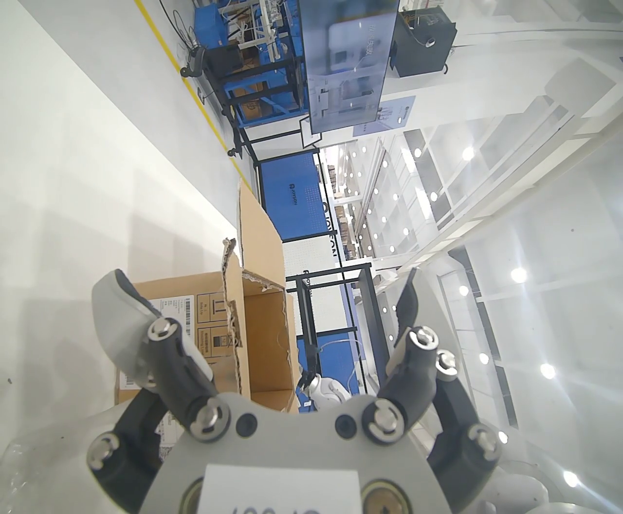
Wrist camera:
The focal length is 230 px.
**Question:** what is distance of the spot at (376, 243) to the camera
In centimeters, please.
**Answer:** 656.2 cm

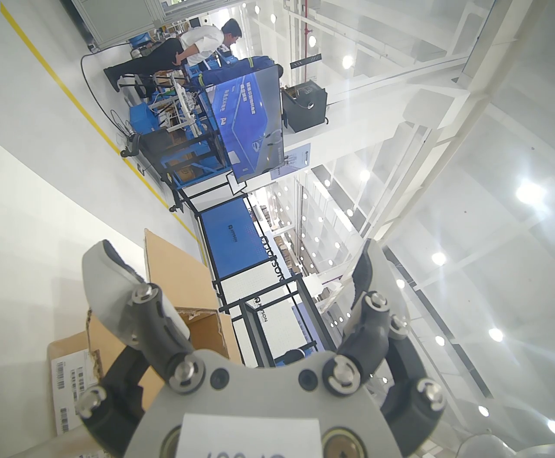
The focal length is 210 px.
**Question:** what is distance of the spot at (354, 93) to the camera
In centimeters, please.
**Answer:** 378.9 cm

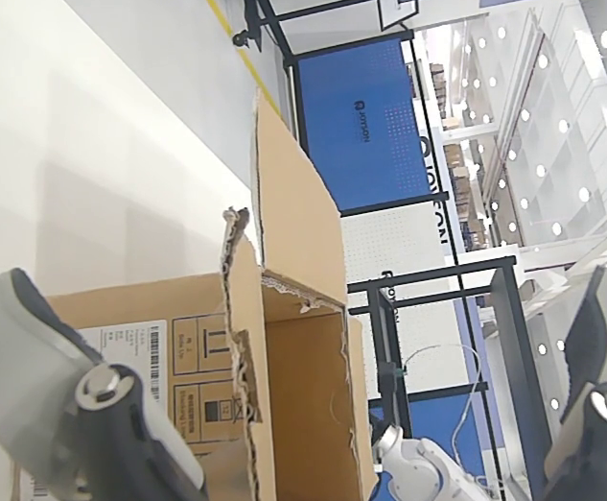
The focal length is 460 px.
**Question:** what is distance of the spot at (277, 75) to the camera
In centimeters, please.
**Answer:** 375.7 cm

